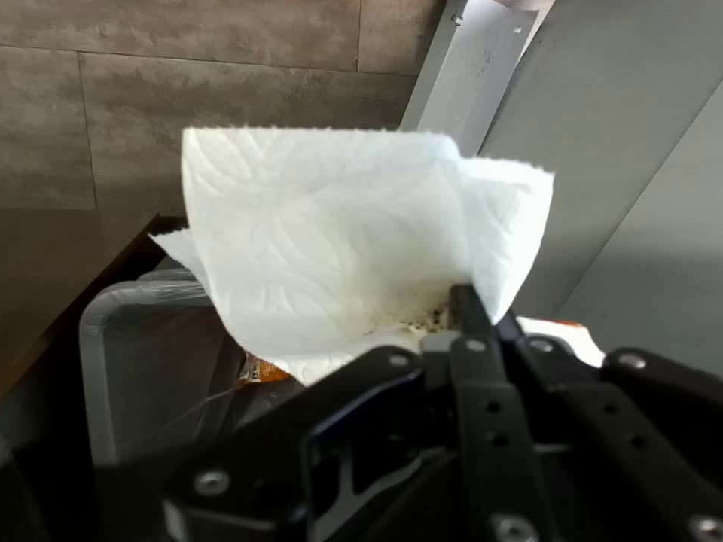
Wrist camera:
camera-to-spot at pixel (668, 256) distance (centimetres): 38.7
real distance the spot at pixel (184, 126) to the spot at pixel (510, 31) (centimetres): 56.6
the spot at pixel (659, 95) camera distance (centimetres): 47.1
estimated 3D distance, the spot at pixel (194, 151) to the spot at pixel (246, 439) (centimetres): 9.6
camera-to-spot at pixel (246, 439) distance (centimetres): 9.7
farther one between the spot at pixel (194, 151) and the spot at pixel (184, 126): spot at pixel (184, 126)
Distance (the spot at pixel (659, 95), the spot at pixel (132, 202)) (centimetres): 87.1
